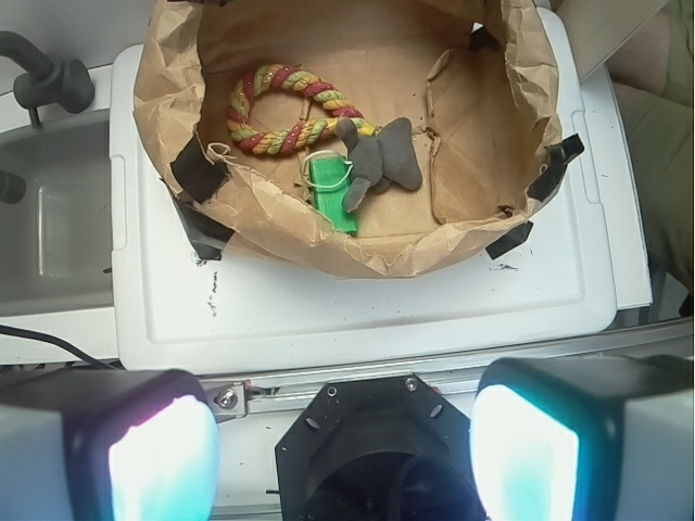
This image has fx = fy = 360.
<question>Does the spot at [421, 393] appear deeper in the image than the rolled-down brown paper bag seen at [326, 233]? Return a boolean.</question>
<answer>True</answer>
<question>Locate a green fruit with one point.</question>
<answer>This photo doesn't show any green fruit.</answer>
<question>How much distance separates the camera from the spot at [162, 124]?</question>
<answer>I'd say 186 millimeters.</answer>
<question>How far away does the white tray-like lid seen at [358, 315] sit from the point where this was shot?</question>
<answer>I'd estimate 280 millimeters.</answer>
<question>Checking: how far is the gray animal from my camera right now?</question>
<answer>Close to 266 millimeters.</answer>
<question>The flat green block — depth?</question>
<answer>It's 269 millimeters away.</answer>
